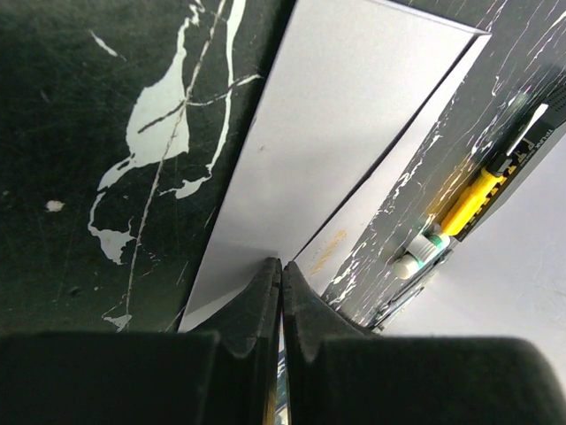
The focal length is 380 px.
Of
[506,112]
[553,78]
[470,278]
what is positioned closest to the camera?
[506,112]

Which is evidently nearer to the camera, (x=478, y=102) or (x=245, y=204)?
(x=245, y=204)

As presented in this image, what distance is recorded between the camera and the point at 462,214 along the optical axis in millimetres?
360

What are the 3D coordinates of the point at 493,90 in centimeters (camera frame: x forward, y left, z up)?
(20.0, -11.1, 6.4)

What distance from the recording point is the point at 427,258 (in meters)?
0.352

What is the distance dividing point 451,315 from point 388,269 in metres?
0.567

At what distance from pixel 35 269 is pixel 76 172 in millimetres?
23

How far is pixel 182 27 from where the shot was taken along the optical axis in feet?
0.199

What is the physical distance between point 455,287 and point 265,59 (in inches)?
33.21

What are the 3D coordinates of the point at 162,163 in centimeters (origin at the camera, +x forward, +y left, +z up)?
(7.7, 2.4, 1.0)

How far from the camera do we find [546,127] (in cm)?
29.6

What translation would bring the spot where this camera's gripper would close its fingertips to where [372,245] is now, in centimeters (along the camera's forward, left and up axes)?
(10.2, -6.1, -0.3)

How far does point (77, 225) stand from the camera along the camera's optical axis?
0.073 meters

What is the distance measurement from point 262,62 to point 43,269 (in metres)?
0.060

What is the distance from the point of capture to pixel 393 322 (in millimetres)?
950

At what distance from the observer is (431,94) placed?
143 millimetres

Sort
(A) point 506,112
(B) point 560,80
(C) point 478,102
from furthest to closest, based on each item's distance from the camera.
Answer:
1. (B) point 560,80
2. (A) point 506,112
3. (C) point 478,102

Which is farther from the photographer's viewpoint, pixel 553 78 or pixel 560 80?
pixel 560 80

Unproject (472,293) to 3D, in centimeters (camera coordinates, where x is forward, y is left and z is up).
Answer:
(78.8, -39.6, -16.9)

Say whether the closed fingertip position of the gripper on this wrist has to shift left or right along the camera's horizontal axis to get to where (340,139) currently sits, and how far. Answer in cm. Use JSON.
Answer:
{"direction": "right", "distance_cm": 1.9}

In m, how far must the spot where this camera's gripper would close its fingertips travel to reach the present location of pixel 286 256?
0.006

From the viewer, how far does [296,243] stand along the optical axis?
15.4 cm

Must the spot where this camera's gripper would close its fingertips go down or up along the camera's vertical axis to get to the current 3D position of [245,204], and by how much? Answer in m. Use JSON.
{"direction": "up", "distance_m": 0.021}

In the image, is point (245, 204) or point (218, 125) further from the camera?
point (245, 204)

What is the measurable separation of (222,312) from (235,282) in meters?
0.050

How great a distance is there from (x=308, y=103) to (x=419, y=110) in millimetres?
70

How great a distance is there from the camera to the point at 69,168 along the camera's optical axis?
0.209 feet
